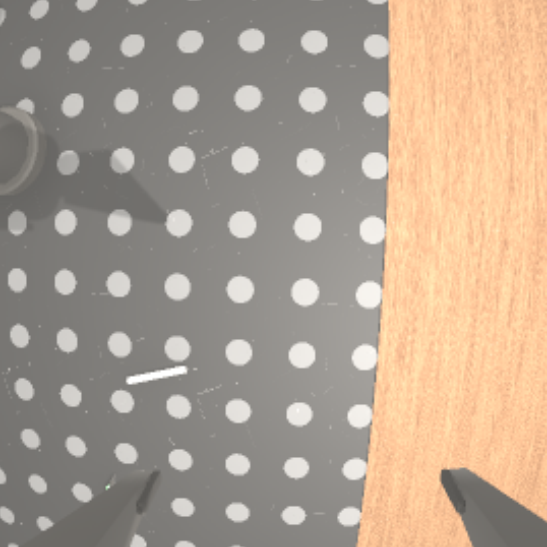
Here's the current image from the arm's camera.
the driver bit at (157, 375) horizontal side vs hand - Left
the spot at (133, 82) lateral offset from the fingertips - Left 157 millimetres
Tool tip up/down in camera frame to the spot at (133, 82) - Up
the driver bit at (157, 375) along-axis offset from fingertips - 285 millimetres
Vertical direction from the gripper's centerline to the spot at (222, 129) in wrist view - Up
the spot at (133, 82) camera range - 401 millimetres
